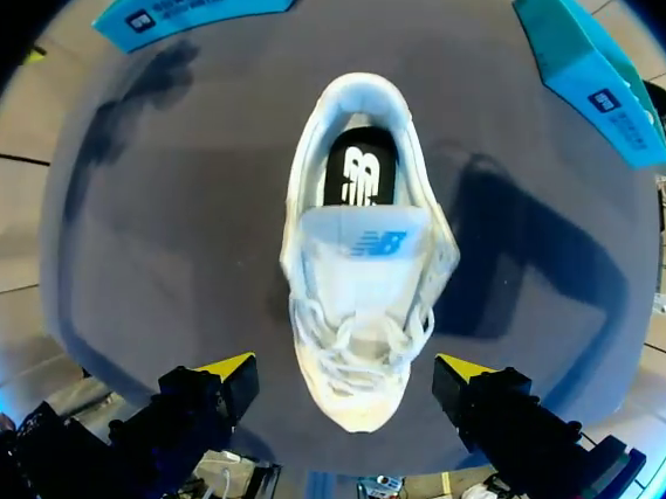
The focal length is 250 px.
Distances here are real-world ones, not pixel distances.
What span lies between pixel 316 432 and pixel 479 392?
0.841ft

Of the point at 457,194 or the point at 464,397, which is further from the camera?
the point at 457,194

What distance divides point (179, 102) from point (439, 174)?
1.089 feet

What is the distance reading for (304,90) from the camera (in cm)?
22.9

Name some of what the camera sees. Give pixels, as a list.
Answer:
- shoe [358, 296]

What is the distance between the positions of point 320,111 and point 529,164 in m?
0.267

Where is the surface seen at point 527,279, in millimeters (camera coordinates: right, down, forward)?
(231, 32, 226)

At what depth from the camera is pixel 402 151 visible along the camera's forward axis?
0.145 meters

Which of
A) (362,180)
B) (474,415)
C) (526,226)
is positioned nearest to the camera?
(474,415)

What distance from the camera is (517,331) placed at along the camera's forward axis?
227 millimetres

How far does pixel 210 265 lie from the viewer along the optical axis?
238mm

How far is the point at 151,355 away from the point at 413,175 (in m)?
0.366

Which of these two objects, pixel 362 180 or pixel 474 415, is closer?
pixel 474 415

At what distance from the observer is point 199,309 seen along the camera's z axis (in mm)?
240

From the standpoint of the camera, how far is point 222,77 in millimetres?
232

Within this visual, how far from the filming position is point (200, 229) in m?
0.237

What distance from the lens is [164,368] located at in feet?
0.801

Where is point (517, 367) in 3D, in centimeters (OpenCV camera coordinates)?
(24.3, 15.1, 22.8)
